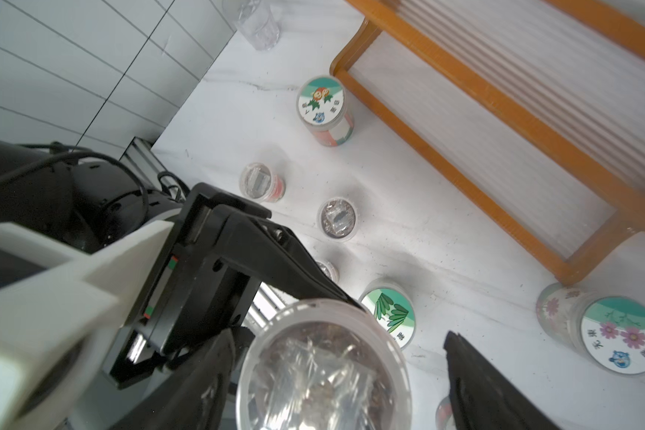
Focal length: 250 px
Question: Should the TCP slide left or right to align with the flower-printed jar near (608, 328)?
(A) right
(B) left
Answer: A

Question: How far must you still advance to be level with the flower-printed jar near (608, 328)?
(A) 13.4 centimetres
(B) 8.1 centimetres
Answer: A

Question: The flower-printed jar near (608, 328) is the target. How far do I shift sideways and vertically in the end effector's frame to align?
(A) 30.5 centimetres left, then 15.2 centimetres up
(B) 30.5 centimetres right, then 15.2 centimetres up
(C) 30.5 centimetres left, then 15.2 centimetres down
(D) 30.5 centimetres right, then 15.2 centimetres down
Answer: D

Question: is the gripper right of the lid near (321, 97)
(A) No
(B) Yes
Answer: B

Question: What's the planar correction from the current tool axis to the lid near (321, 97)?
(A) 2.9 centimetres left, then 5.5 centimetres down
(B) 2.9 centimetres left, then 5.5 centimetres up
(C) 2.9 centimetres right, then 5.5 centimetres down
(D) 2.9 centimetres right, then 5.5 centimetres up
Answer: B

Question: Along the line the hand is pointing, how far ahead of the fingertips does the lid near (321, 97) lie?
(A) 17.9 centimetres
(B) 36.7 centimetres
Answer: B

